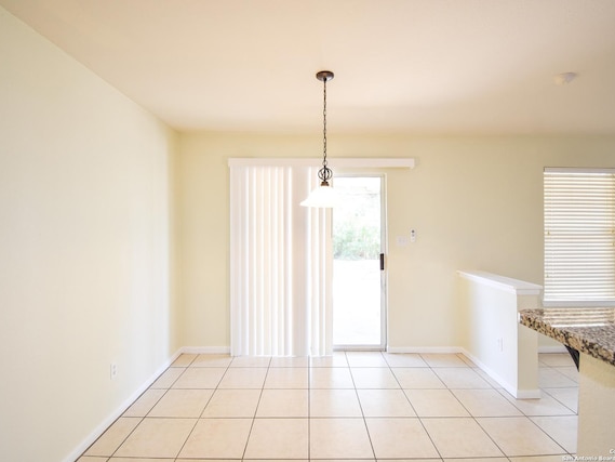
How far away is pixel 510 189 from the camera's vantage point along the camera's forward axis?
3681mm

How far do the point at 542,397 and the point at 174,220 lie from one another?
3826 millimetres

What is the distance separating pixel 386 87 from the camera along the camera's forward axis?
7.90 feet

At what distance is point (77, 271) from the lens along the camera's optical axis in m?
2.02

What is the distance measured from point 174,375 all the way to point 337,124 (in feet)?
9.77

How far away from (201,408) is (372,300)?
210 cm

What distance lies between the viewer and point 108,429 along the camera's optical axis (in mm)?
2287

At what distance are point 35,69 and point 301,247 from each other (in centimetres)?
255

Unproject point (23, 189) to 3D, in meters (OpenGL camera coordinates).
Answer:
(-1.45, 0.21, -1.64)

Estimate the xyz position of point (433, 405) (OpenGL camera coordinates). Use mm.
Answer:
(1024, -1407, -2585)

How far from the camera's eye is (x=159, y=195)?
10.3 ft

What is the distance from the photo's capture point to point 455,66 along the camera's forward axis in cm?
210

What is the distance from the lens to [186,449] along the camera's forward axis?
2.08 metres

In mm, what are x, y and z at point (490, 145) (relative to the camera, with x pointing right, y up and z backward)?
(2106, 985, -3678)

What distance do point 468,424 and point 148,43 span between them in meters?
3.28

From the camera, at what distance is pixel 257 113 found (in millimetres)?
2967

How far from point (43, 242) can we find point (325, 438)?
211 centimetres

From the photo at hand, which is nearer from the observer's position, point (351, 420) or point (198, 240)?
point (351, 420)

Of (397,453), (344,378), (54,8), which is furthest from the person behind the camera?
(344,378)

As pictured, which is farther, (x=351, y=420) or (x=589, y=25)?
(x=351, y=420)

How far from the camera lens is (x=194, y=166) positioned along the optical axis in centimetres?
364

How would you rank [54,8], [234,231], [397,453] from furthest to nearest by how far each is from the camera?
[234,231]
[397,453]
[54,8]

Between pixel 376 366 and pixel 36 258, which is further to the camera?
pixel 376 366
